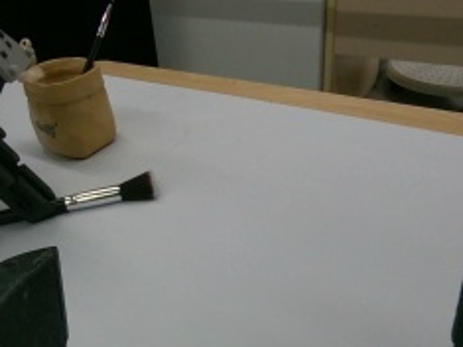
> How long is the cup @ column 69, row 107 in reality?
10.5 centimeters
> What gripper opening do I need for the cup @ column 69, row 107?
7.5 centimeters
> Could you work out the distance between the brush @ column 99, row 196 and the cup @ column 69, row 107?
10.0 centimeters
